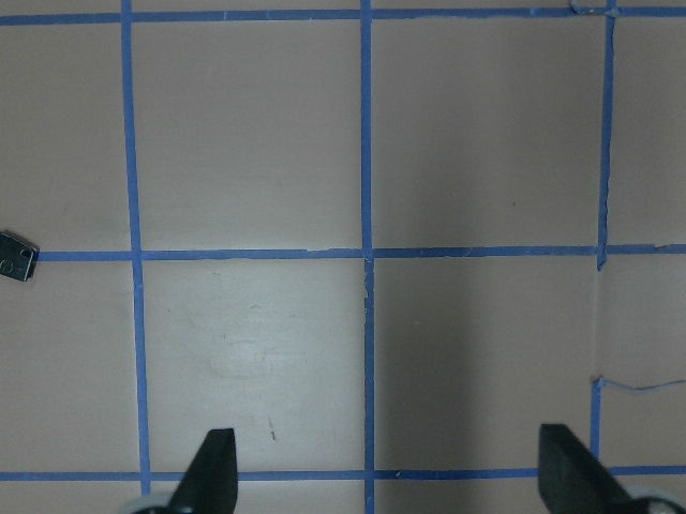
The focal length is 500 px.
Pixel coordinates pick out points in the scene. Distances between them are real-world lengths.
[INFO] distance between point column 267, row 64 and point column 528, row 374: 418 millimetres
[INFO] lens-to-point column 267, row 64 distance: 495 millimetres
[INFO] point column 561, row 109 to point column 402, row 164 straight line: 169 millimetres
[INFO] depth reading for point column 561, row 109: 500 millimetres
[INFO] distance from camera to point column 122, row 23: 491 millimetres
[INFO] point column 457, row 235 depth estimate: 511 millimetres
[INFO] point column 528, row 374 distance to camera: 525 millimetres
